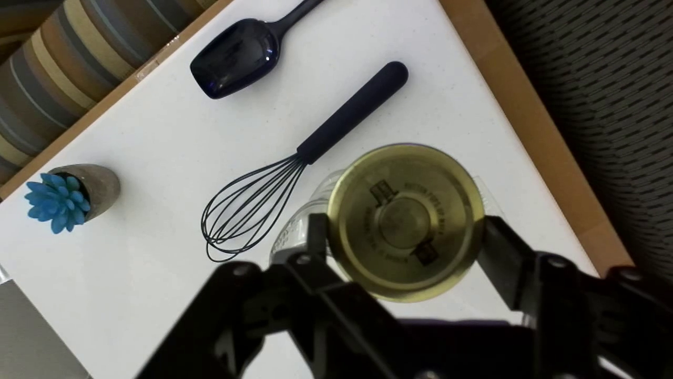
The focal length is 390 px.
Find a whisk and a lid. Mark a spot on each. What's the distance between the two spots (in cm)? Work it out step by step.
Whisk: pixel (239, 217), depth ≈ 42.3 cm
Lid: pixel (405, 208), depth ≈ 15.5 cm
Offset across the image ≈ 13.6 cm
Depth offset = 42.3 − 15.5 = 26.8 cm
Straight-line distance = √(offset across the image² + depth offset²) = √(13.6² + 26.8²) = 30.1 cm
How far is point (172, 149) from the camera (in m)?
0.42
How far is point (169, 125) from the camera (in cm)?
41.1
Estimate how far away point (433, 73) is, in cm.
35.0
